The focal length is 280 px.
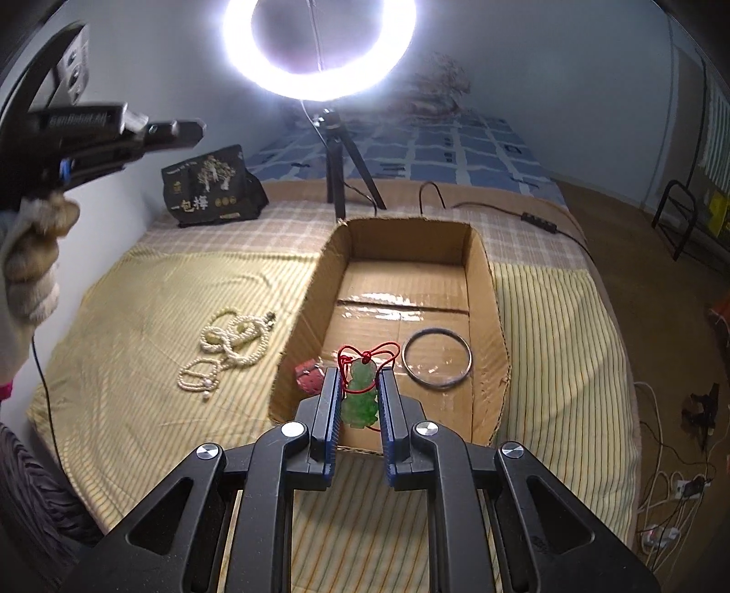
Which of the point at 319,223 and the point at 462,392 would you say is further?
the point at 319,223

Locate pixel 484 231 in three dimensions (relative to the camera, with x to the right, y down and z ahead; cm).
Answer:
(20.0, -11.5, 40.8)

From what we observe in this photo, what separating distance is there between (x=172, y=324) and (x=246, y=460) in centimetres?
37.0

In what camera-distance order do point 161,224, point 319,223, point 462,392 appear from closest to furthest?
1. point 462,392
2. point 319,223
3. point 161,224

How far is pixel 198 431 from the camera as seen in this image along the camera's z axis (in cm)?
23.9

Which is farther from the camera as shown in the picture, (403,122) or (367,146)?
(403,122)

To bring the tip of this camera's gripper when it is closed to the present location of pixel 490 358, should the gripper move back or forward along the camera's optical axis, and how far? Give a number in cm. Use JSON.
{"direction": "forward", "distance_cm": 9.3}

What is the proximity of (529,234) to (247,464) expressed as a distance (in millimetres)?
483

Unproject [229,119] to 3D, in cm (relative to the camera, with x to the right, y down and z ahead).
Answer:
(-45.0, -63.5, 74.4)

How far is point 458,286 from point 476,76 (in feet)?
4.726

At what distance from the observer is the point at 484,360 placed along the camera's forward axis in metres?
0.232

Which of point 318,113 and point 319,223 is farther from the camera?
point 319,223

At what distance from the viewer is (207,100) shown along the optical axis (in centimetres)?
62.2

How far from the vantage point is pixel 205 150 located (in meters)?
0.696

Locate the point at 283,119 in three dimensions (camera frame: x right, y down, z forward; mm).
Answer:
(-337, -820, 1027)

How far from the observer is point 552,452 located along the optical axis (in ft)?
0.616

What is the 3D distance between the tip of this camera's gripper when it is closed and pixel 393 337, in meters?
0.166

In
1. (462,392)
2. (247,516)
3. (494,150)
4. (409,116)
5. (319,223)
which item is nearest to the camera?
(247,516)

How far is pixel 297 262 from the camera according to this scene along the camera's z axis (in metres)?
0.389

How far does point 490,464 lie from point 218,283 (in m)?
0.415

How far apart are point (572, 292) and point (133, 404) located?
1.960ft

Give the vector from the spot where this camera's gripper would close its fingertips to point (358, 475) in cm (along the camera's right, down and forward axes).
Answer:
(-0.1, 10.9, 7.7)

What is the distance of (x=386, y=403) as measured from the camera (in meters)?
0.089

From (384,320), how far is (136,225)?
676mm

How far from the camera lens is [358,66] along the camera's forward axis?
270 mm

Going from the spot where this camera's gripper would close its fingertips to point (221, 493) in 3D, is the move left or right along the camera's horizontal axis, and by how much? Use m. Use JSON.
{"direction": "left", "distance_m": 0.037}

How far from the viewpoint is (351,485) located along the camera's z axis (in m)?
0.201
